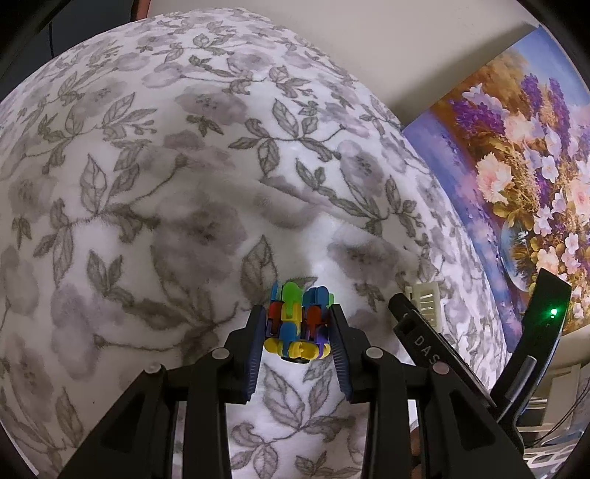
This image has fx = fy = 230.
Input: Estimate how far from the lens pixel (x=387, y=402) is. Answer in cm.
Output: 4.9
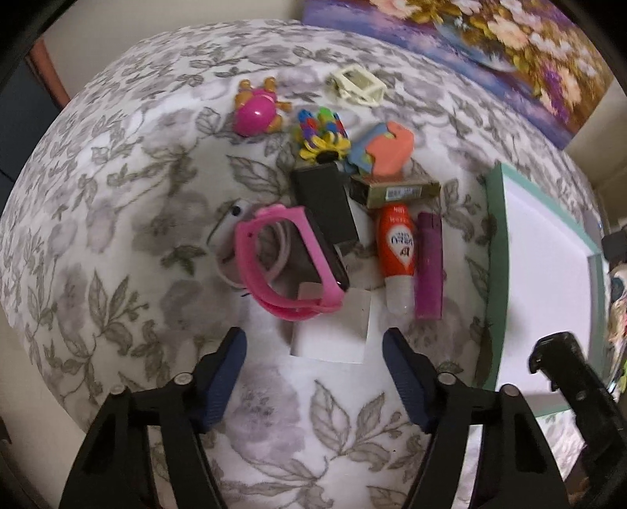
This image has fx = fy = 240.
Input: Estimate how far from the lens pixel (x=153, y=123) is. Answer in cm.
Output: 18.7
